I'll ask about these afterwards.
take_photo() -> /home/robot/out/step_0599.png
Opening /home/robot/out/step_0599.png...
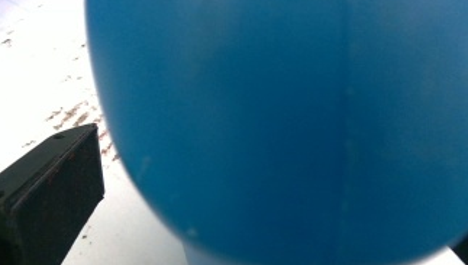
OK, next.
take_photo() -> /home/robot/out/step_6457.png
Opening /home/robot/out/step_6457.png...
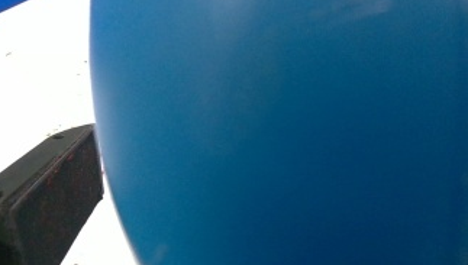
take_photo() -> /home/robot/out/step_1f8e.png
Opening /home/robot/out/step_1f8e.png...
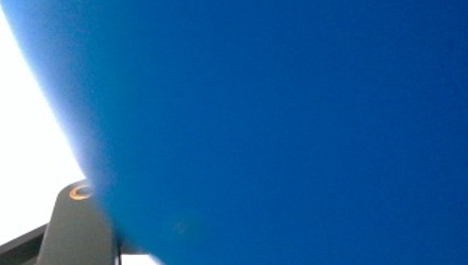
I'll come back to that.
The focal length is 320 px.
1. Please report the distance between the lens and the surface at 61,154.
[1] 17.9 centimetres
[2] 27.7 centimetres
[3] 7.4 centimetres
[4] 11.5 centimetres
1
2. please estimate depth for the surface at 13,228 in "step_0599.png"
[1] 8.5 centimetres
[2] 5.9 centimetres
2
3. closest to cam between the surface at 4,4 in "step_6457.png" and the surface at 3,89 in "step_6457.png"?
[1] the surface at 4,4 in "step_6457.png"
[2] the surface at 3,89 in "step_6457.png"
2
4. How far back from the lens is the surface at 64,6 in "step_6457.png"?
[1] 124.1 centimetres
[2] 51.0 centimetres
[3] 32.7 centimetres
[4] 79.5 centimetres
3
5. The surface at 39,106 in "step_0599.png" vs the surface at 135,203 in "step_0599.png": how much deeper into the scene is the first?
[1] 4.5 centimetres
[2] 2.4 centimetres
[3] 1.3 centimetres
1
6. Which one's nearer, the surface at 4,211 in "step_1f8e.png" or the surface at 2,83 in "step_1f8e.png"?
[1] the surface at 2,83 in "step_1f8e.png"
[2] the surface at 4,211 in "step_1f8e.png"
2
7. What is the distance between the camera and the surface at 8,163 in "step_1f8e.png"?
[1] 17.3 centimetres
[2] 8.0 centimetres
1
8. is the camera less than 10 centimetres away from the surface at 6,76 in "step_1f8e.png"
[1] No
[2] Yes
1
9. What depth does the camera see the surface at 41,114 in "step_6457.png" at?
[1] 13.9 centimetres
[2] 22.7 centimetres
2
